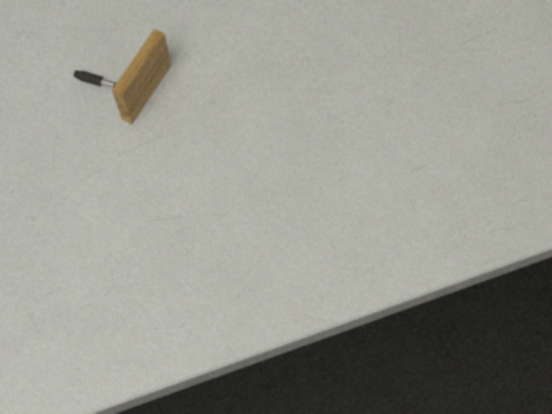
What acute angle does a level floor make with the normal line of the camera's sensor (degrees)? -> 68 degrees
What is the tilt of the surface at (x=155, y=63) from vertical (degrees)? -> 0 degrees
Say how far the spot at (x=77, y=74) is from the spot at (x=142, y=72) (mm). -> 76 mm
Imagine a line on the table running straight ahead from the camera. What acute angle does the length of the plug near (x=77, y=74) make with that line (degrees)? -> 70 degrees
